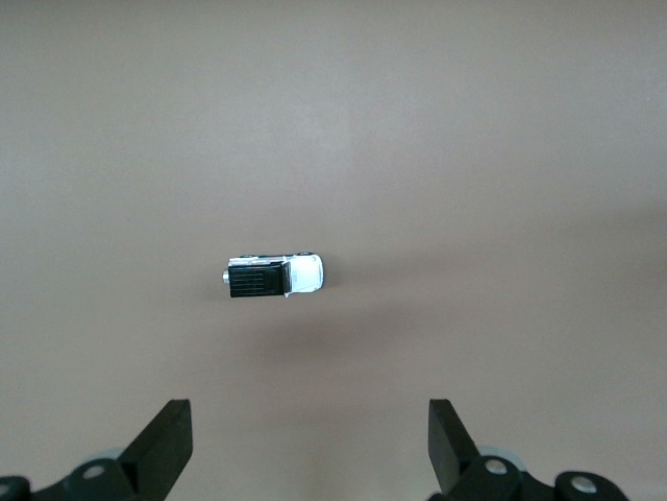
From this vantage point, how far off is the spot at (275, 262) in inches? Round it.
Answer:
21
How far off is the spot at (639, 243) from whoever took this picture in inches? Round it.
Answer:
23
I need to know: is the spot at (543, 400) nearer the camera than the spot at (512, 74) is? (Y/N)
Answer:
N.
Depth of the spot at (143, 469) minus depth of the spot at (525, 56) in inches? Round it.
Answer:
-16
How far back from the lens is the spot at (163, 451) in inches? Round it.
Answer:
5
